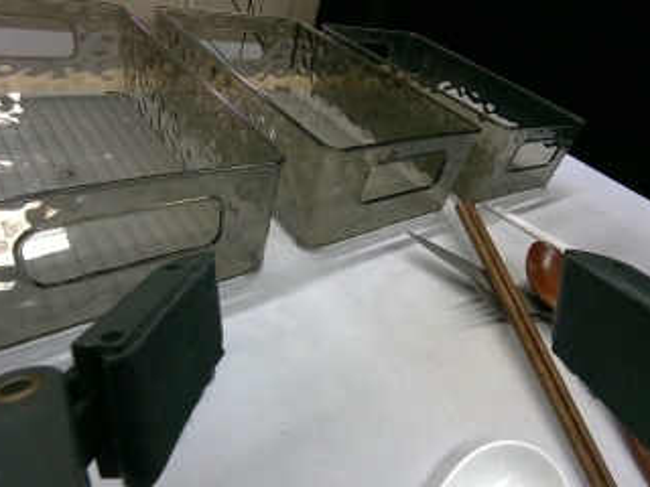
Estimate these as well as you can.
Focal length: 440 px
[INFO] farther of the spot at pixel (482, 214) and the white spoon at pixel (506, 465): The spot at pixel (482, 214)
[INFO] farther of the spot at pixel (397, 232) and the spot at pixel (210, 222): The spot at pixel (397, 232)
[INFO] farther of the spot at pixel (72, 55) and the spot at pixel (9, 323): The spot at pixel (72, 55)
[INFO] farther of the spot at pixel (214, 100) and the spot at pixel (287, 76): The spot at pixel (287, 76)
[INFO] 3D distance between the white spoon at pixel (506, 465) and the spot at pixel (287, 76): 44.8 centimeters
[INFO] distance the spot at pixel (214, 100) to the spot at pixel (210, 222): 7.6 centimeters
